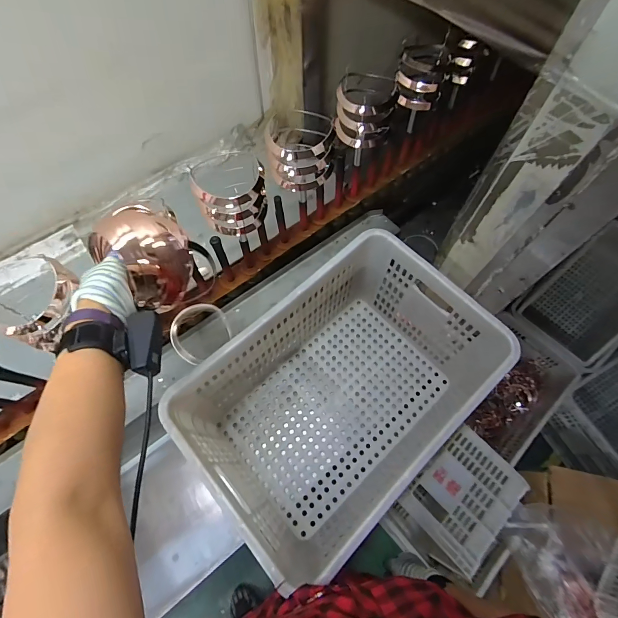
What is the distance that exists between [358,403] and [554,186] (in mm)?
558

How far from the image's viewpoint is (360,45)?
0.913 meters

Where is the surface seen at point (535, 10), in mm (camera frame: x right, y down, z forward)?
(255, -336, 389)

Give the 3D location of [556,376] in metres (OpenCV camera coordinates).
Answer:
(0.970, 0.266, 1.355)

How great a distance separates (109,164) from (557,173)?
2.900 ft

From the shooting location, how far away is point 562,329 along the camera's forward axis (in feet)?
5.014

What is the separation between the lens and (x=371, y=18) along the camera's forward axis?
0.856 meters

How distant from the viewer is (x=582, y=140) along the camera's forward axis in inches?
16.32

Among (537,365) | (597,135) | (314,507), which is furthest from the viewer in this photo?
(537,365)

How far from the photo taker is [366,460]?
0.756 metres

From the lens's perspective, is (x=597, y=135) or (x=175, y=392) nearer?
(x=597, y=135)

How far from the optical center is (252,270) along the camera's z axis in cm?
75.2

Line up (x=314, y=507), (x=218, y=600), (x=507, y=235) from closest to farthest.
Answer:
(x=507, y=235) → (x=314, y=507) → (x=218, y=600)

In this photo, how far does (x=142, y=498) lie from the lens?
72.2 cm

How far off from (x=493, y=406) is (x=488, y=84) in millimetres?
1115

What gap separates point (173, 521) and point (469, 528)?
688 millimetres

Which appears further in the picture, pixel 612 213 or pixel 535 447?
pixel 535 447

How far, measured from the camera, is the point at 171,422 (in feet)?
1.741

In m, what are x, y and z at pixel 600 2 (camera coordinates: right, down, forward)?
(0.284, -0.299, 0.337)

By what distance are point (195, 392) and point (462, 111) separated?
3.287 feet

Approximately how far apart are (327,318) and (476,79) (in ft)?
2.437

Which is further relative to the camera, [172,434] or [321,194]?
[321,194]

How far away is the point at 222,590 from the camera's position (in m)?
1.170
